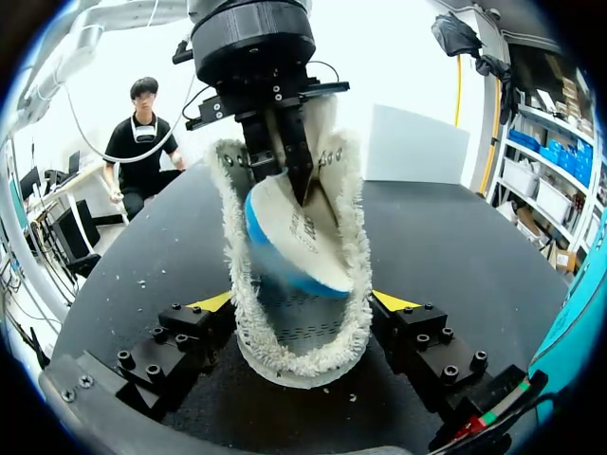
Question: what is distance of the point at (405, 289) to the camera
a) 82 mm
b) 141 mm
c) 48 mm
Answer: b) 141 mm

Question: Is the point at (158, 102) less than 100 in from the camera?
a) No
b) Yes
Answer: b) Yes

